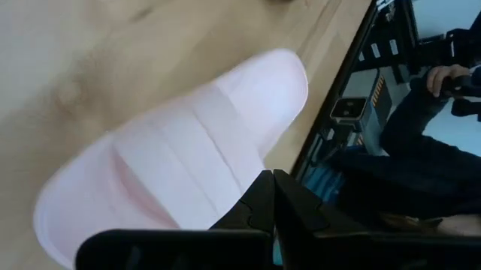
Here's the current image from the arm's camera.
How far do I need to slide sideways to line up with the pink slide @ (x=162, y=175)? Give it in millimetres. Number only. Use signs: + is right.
-54
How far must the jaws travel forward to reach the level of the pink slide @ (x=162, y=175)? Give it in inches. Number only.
0.9
